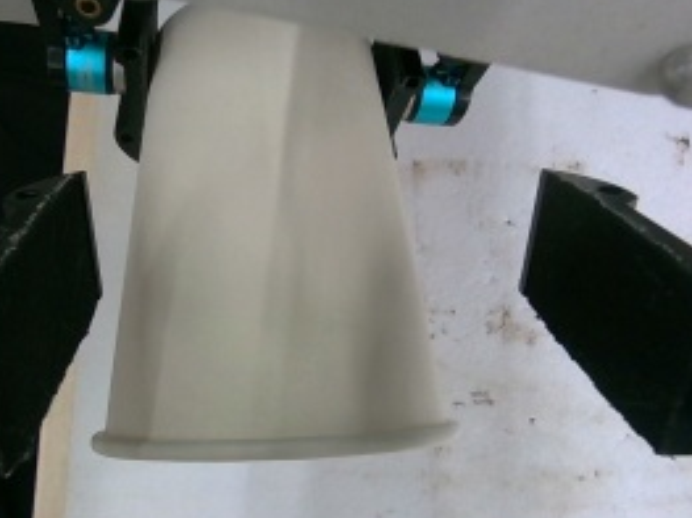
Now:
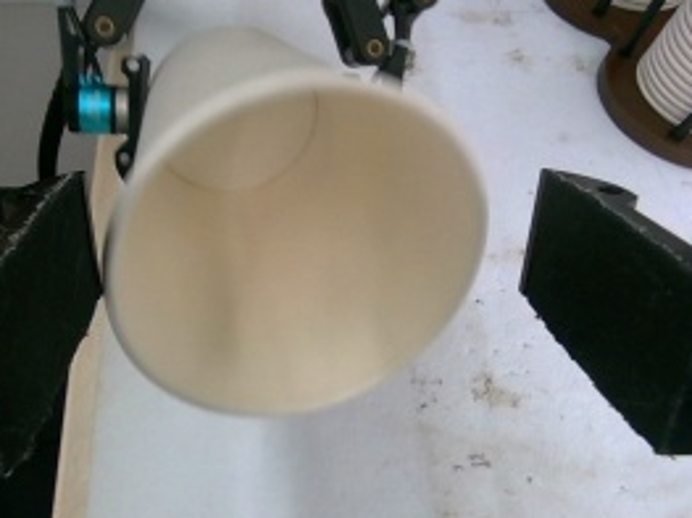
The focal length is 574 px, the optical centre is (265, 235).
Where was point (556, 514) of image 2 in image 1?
[553, 456]
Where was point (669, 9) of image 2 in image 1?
out of view
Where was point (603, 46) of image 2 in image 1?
out of view
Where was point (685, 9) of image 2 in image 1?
out of view
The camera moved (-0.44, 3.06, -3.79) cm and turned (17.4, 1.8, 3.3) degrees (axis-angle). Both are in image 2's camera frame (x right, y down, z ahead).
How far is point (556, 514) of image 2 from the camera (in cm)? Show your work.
Same point in image 1: (553, 456)
Lens distortion: small
Corrected for the turn = (553, 456) rotated by (-17.4, -1.8, -3.3) degrees = (601, 663)
Shift in y = 663 − 514 = 149 px
Pixels from centre = 663 − 235 = 428 px
Depth = (focal length × move down − pixels from centre × move ahead) ÷ shift = (574 × 3.06 − 428 × (-3.79)) ÷ 149 = (1756.44 − (-1622.12)) ÷ 149 = 3378.56 ÷ 149 = 22.7 cm
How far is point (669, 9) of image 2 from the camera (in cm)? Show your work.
Same point in image 1: out of view, so can't triangulate
Estimated depth ≈ 36.3 cm
